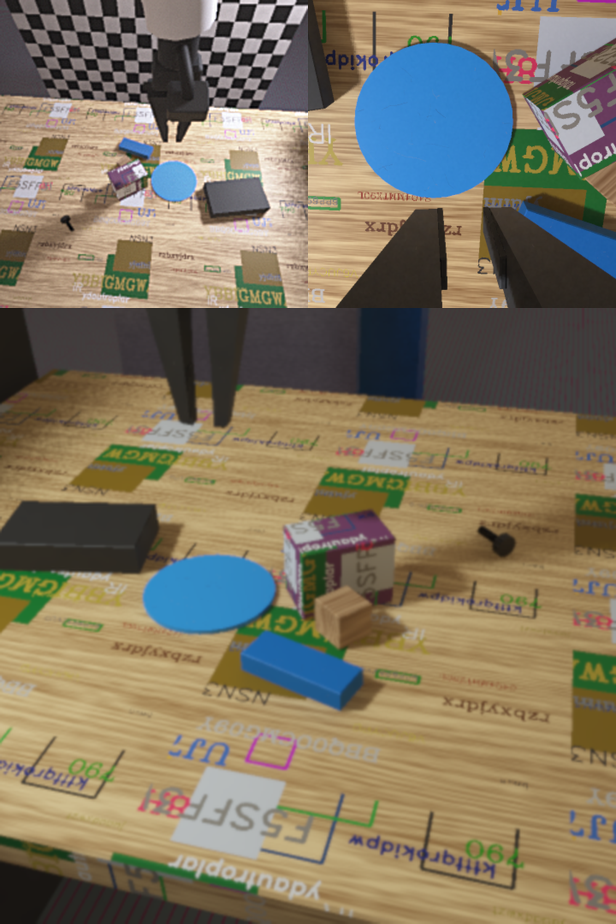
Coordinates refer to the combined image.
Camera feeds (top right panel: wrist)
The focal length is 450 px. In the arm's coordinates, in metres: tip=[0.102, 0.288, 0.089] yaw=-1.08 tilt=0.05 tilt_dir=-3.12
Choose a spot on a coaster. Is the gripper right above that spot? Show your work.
Coaster: at (433, 120)
Going straight down, the gripper lands at: (452, 130)
Gap right in the picture ≈ -0.012 m
Gap up in the picture ≈ 0.007 m
Picture right, in the arm's axes = (cos(yaw), sin(yaw)) = (cos(-1.08), sin(-1.08)) = (0.471, -0.882)
Picture up, in the arm's axes = (-sin(yaw), cos(yaw)) = (0.882, 0.471)
Move = gap right × picture right + gap up × picture up = -0.012 × (0.471, -0.882) + 0.007 × (0.882, 0.471) = (0.001, 0.014) m
Goal = tip + move = (0.102, 0.288) + (0.001, 0.014) = (0.103, 0.302) m
Distance to move = √(0.001² + 0.014²) = 0.014 m
Lined up (within 0.02 m)? 0.014 < 0.02, so yes
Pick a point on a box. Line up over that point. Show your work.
Box: at (614, 101)
Going straight down, the gripper lands at: (452, 130)
Gap right in the picture ≈ 0.082 m
Gap up in the picture ≈ 0.026 m
Picture right, in the arm's axes = (cos(yaw), sin(yaw)) = (cos(-1.08), sin(-1.08)) = (0.471, -0.882)
Picture up, in the arm's axes = (-sin(yaw), cos(yaw)) = (0.882, 0.471)
Move = gap right × picture right + gap up × picture up = 0.082 × (0.471, -0.882) + 0.026 × (0.882, 0.471) = (0.062, -0.060) m
Goal = tip + move = (0.102, 0.288) + (0.062, -0.060) = (0.164, 0.228) m
Distance to move = √(0.062² + (-0.060)²) = 0.086 m
Already lined up (within 0.02 m)? 0.086 ≥ 0.02, so no
